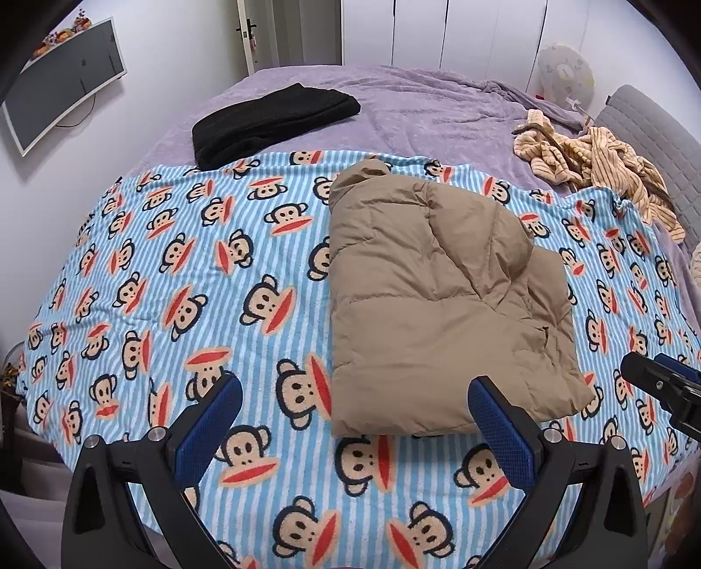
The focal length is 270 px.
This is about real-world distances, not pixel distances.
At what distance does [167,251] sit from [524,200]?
753 mm

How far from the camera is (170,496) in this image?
0.135 feet

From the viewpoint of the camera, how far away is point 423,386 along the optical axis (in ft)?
0.663

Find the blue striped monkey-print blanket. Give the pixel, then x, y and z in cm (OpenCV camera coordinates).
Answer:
(184, 272), at (-27.5, -4.5, 37.8)

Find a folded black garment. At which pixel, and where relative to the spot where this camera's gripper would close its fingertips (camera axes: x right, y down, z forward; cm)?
[272,122], offset (-19.9, -47.1, 41.2)

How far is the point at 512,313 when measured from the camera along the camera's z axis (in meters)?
0.243

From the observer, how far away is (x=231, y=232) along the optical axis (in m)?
0.411

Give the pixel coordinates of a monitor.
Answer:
(61, 79)

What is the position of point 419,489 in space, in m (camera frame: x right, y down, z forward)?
(0.073, 0.208, 0.238)

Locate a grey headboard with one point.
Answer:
[648,127]

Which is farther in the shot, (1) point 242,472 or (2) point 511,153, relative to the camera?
(2) point 511,153

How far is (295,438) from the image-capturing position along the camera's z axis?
27.4 cm

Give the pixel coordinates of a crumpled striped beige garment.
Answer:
[596, 166]

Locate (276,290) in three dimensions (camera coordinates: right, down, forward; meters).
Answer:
(-0.106, -0.012, 0.367)

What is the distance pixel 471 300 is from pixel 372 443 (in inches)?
7.35

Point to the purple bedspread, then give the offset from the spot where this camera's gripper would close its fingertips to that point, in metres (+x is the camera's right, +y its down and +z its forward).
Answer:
(438, 114), offset (0.276, -0.633, 0.564)

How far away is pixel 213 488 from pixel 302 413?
146 millimetres

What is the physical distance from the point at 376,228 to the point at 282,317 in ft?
0.554

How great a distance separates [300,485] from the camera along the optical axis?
0.242 meters

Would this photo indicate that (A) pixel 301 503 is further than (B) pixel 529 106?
No

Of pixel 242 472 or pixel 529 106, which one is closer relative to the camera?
pixel 242 472

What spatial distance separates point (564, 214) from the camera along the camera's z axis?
47.0 cm

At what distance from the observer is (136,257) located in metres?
0.391
